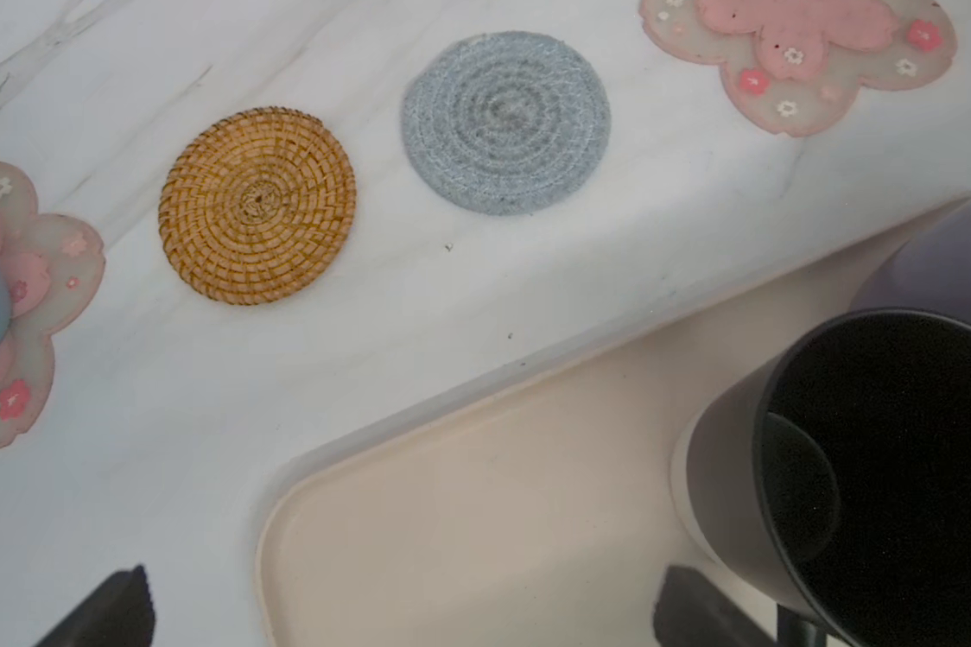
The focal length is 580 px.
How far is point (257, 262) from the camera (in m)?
0.300
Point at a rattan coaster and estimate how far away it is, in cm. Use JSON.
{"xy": [261, 183], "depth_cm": 31.4}
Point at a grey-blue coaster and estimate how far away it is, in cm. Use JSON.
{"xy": [503, 107], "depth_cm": 31.2}
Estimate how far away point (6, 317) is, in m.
0.302
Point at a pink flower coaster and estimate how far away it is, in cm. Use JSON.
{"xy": [790, 3], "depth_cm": 31.8}
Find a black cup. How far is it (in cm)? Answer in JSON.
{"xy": [906, 489], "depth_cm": 20.6}
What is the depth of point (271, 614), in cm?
24.8
